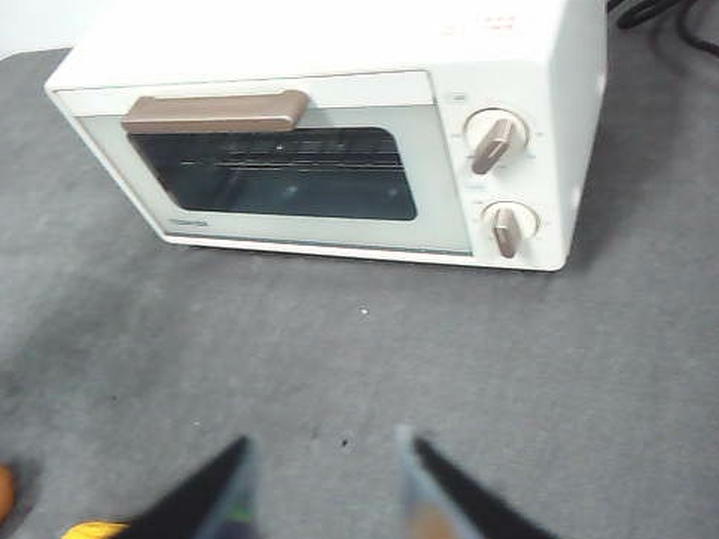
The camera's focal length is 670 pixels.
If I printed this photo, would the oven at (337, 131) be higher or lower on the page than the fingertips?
higher
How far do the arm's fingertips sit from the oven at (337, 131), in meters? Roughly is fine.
around 0.34 m
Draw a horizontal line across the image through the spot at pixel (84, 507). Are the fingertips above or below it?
above
